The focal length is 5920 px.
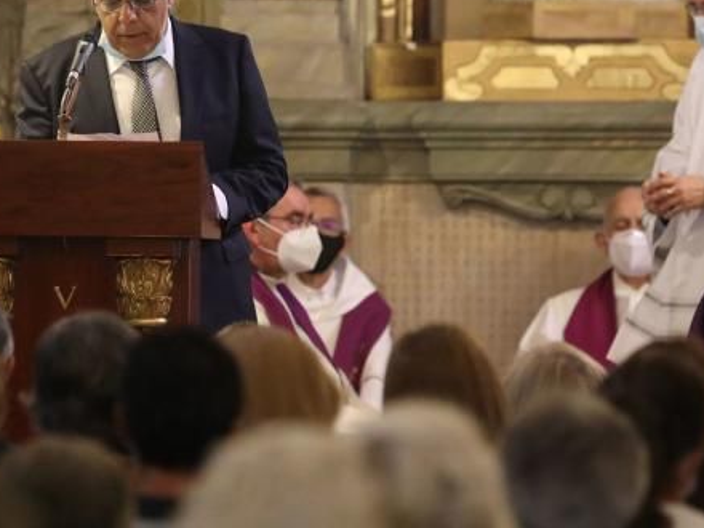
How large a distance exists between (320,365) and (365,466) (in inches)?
123

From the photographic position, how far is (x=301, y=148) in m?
24.2

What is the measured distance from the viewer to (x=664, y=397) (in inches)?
348

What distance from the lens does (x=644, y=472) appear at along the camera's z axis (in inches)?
291

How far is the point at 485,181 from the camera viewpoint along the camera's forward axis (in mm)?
24150

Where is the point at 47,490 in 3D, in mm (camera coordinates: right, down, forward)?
(-368, 274, 7149)

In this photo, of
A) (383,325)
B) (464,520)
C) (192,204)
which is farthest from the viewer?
(383,325)

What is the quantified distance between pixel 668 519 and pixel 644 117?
1519cm

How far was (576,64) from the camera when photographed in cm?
2427

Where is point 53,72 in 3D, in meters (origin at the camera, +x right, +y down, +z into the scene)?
(-0.70, -0.45, 13.87)

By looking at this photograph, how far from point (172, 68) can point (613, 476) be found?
655 centimetres

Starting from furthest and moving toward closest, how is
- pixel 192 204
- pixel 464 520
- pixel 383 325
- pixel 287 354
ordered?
1. pixel 383 325
2. pixel 192 204
3. pixel 287 354
4. pixel 464 520

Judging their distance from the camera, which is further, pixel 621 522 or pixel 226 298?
pixel 226 298

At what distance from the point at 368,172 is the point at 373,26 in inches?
42.6

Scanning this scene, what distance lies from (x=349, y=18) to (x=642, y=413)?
16.1 metres

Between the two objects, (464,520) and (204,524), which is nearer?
(204,524)

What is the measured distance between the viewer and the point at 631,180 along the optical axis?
23.8 meters

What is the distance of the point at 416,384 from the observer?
954 cm

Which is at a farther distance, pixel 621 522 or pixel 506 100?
pixel 506 100

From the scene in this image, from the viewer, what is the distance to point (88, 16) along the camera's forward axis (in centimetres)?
2493

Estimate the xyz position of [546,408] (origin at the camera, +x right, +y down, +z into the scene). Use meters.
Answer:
(0.24, 0.18, 7.40)

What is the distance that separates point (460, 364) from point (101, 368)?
0.58 meters

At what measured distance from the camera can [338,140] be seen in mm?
24149
